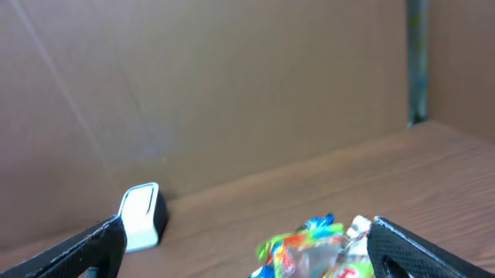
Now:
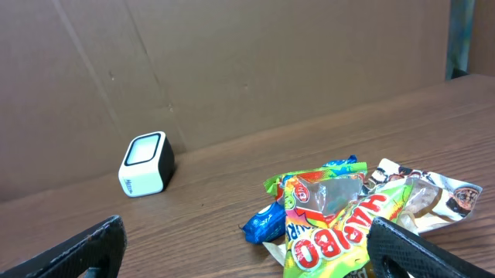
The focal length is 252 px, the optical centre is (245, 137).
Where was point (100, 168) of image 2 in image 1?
[91, 217]
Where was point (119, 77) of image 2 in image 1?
[112, 132]
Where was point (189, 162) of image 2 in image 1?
[182, 210]
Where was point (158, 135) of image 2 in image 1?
[151, 188]
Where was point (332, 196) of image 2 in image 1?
[314, 262]
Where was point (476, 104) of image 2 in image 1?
[432, 154]
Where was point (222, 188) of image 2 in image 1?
[215, 241]
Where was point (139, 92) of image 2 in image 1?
[131, 145]
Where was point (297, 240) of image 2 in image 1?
out of view
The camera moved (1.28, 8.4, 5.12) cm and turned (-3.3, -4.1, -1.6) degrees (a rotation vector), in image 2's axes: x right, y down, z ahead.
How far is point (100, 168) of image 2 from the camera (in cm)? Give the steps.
Same point in image 1: (91, 217)
Lens distortion: small
With the camera's turn undone = (91, 217) rotated by (3.3, 4.1, 1.6) degrees = (115, 195)
Parallax in y = 195 − 168 = 27 px
Pixels from centre = 195 − 137 = 58 px
Depth = (focal length × move down − pixels from centre × move ahead) / parallax = (252 × 8.4 − 58 × 5.12) / 27 = (2116.8 − 296.96) / 27 = 1819.84 / 27 = 67.4 cm
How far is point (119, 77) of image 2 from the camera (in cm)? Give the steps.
Same point in image 1: (112, 132)
Lens distortion: small
With the camera's turn undone = (112, 132) rotated by (3.3, 4.1, 1.6) degrees = (134, 115)
Parallax in y = 115 − 77 = 38 px
Pixels from centre = 115 − 137 = -22 px
Depth = (focal length × move down − pixels from centre × move ahead) / parallax = (252 × 8.4 − (-22) × 5.12) / 38 = (2116.8 − (-112.64)) / 38 = 2229.44 / 38 = 58.7 cm
